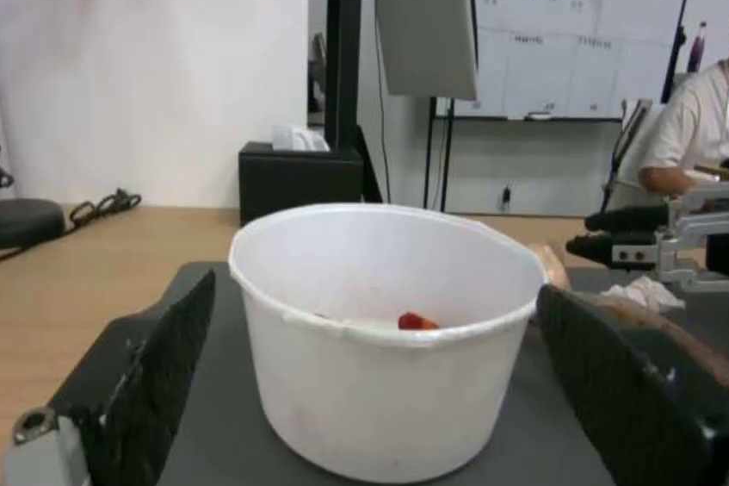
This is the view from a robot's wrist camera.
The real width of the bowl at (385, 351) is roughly 17.7 cm.
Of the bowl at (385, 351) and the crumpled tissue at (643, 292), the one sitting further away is the crumpled tissue.
